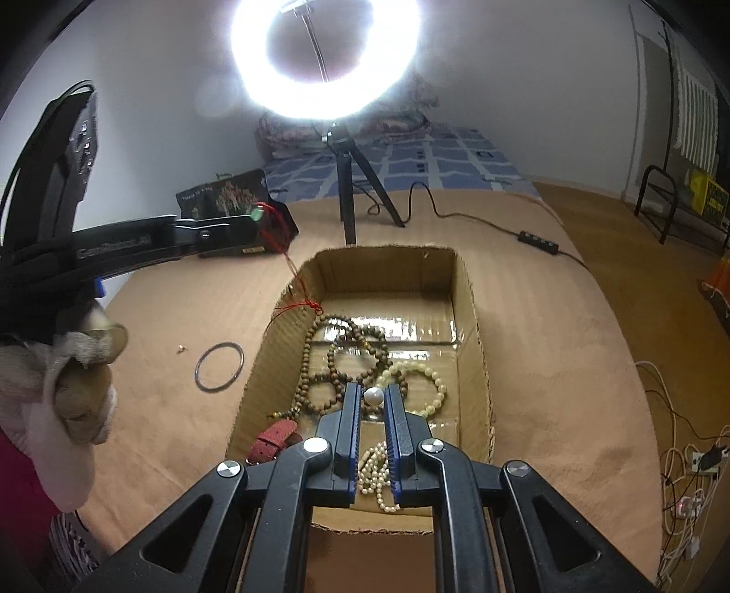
shallower of the spot at pixel (222,140) and the spot at pixel (416,470) - The spot at pixel (416,470).
shallower of the small white pearl near (374,395) and the spot at pixel (303,381) - The small white pearl near (374,395).
shallower of the spot at pixel (201,278) and the small stud near (181,349) - The small stud near (181,349).
shallower of the box near (471,321) and the spot at pixel (233,368) - The box near (471,321).
shallower of the spot at pixel (384,484) and the spot at pixel (441,361) - The spot at pixel (384,484).
distance between the small stud near (181,349) and the small white pearl near (374,395) - 31.9 cm.
the spot at pixel (233,368) ↔ the box near (471,321) distance - 25.7 cm.
3D dist the spot at pixel (222,140) to the spot at pixel (201,278) - 73.5 cm.
